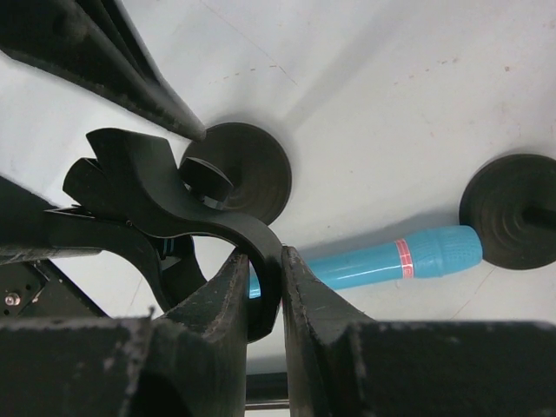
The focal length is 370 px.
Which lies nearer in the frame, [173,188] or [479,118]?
[173,188]

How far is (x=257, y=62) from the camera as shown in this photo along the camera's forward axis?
0.353m

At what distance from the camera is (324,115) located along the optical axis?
0.357m

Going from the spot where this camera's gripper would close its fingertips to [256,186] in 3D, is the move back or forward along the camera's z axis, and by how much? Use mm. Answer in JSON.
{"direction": "forward", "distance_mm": 207}

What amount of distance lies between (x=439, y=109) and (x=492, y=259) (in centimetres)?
15.0

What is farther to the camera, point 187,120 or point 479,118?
point 479,118

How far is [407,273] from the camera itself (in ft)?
1.109

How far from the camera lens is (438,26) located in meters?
0.342

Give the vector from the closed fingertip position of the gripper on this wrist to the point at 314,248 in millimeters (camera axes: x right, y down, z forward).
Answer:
(41, 22, 225)

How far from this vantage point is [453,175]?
360 mm

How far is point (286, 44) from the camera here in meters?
0.349

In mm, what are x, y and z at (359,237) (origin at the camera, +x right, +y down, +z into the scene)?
(80, 29, 371)

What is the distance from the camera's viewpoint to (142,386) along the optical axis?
3.1cm

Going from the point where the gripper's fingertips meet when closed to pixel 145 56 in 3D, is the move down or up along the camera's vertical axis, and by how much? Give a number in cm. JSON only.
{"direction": "up", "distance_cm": 7.9}

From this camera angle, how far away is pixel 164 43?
1.159ft

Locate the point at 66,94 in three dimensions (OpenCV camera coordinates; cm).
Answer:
(-21.1, -11.4, 36.3)

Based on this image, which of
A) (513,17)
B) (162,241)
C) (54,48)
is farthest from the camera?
(513,17)

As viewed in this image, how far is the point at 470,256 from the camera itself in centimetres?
32.8

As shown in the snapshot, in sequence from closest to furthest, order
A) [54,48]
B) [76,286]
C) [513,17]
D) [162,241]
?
[54,48]
[162,241]
[513,17]
[76,286]

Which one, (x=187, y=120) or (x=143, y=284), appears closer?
(x=187, y=120)

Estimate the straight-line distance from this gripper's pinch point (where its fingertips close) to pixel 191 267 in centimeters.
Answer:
3.2

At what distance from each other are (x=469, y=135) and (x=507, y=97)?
0.155 feet

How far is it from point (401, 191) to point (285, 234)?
12.0 centimetres

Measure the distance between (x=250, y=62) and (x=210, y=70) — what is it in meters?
0.039

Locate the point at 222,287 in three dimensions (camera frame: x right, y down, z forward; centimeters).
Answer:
(-1.4, 2.0, 9.6)

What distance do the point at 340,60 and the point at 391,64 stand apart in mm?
47

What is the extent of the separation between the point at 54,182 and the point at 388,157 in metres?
0.337
